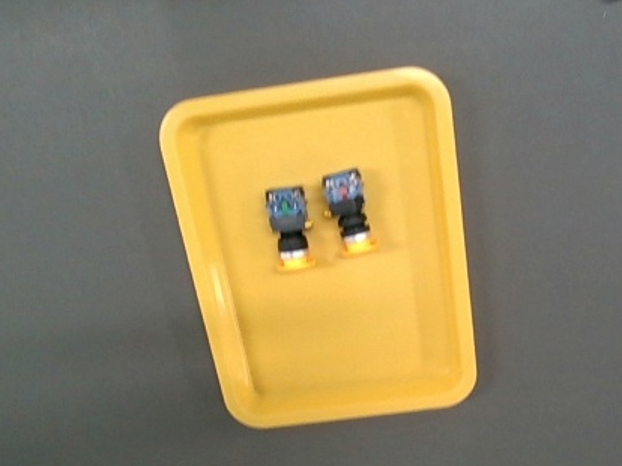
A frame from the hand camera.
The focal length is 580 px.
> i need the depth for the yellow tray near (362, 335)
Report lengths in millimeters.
Close to 613 millimeters.
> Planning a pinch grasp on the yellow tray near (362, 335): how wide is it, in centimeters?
26.2 centimeters, roughly.
